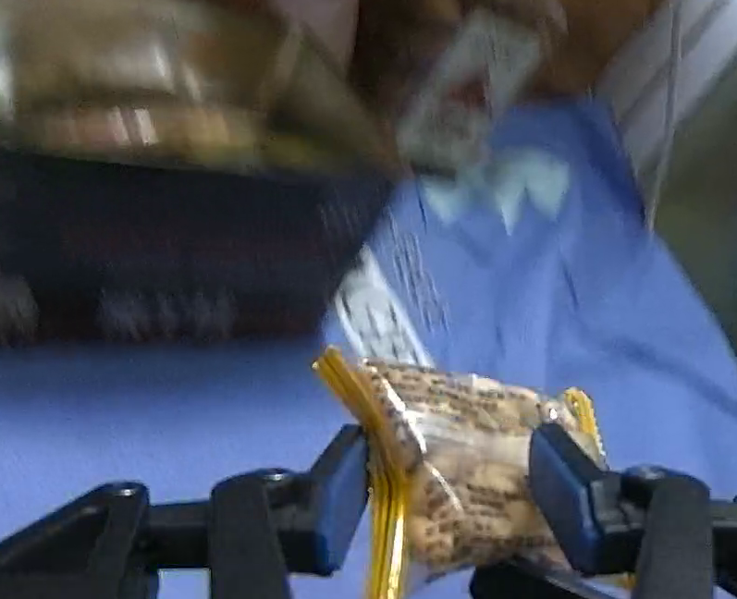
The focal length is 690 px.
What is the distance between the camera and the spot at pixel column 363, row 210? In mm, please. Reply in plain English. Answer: About 244 mm from the camera.
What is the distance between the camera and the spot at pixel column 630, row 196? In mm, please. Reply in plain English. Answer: About 512 mm from the camera.
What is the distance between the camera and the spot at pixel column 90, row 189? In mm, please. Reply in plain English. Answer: About 185 mm from the camera.
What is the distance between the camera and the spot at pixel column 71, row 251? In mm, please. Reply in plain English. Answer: About 197 mm from the camera.
